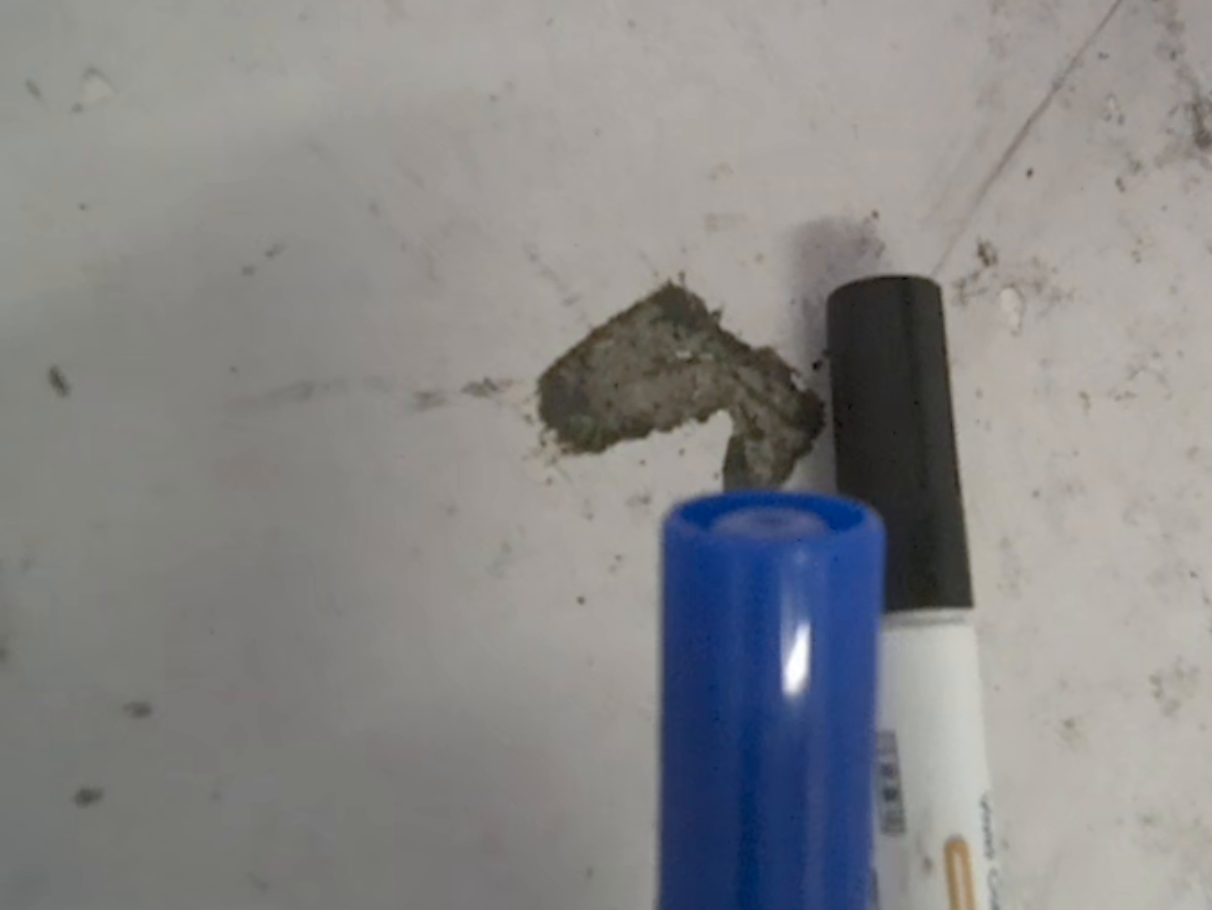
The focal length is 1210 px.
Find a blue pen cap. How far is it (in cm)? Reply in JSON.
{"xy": [765, 556], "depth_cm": 6.8}
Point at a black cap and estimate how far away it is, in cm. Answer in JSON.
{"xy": [896, 459], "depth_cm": 12.9}
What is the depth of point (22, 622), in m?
0.10
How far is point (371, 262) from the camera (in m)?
0.12
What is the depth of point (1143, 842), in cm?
14.5
